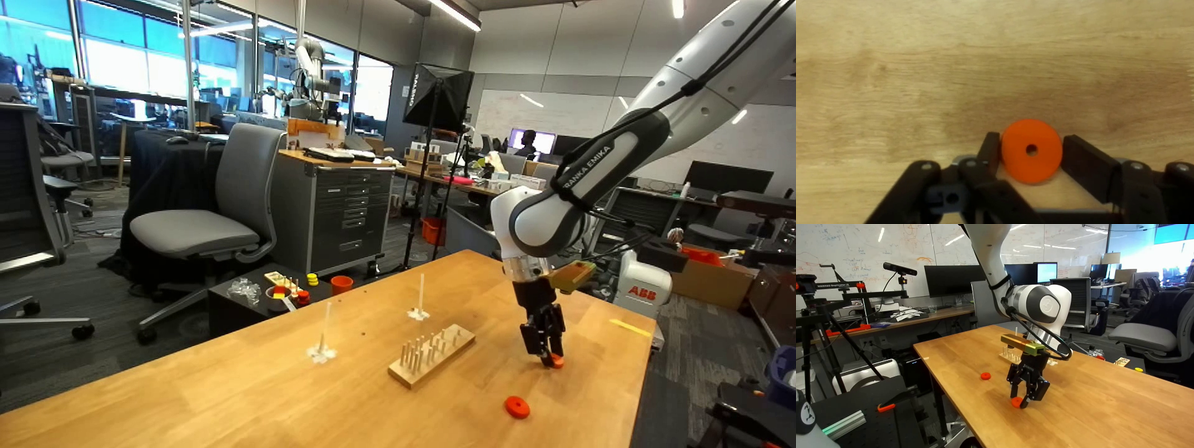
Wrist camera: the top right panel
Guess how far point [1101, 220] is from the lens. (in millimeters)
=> 93mm
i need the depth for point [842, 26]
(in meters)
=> 0.184m
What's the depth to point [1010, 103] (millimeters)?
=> 175mm
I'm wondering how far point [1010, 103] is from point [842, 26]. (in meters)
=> 0.125m
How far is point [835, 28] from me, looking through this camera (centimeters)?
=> 18.4cm
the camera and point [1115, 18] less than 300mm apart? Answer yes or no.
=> yes
